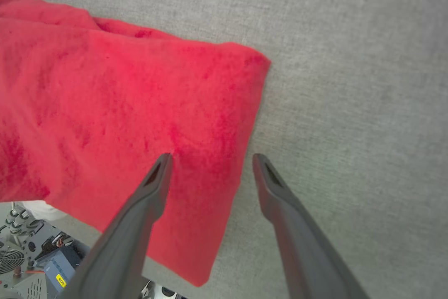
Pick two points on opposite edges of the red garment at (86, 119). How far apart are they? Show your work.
Physical size ≈ 15.1 cm
Edges: (64, 211), (112, 20)
Apparent size = sqrt((112 - 64)^2 + (211 - 20)^2) = 197 px
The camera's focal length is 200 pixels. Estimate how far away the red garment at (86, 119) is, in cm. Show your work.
Depth = focal length * physical size / apparent size = 200 * 15.1 / 197 = 15.3 cm
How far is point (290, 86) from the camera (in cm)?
12.5
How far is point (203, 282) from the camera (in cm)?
15.3
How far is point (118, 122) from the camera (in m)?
0.14
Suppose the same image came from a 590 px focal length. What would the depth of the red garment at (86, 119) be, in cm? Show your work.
Depth = focal length * physical size / apparent size = 590 * 15.1 / 197 = 45.2 cm
